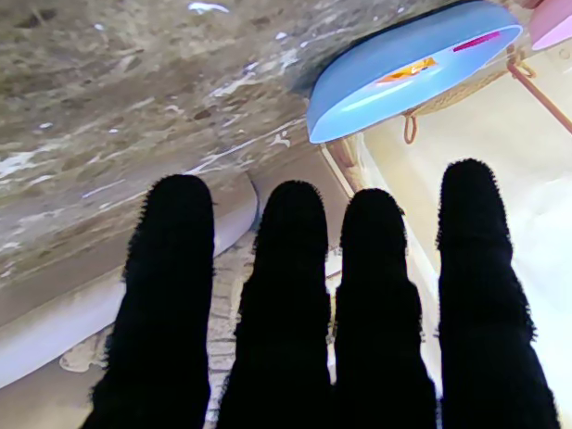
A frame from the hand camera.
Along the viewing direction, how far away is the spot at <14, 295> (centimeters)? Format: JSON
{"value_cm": 54.0}
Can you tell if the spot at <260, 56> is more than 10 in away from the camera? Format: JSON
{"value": false}
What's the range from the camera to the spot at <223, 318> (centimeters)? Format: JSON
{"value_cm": 52.5}
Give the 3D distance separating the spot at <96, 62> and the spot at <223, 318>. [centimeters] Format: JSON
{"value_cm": 38.7}
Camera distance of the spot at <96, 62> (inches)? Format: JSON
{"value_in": 6.7}
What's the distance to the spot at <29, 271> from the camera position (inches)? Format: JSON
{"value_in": 20.0}
